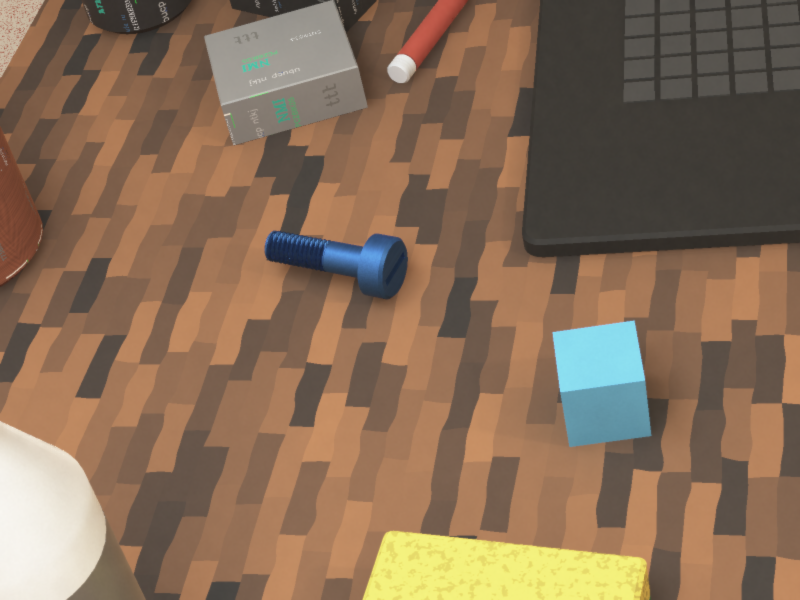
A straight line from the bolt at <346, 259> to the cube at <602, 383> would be 16.2 cm long.
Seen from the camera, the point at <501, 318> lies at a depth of 78.9 cm.
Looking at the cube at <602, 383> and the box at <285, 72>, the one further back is the box.
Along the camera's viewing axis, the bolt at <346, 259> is 80.6 cm out.
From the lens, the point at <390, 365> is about 78.0 cm away.
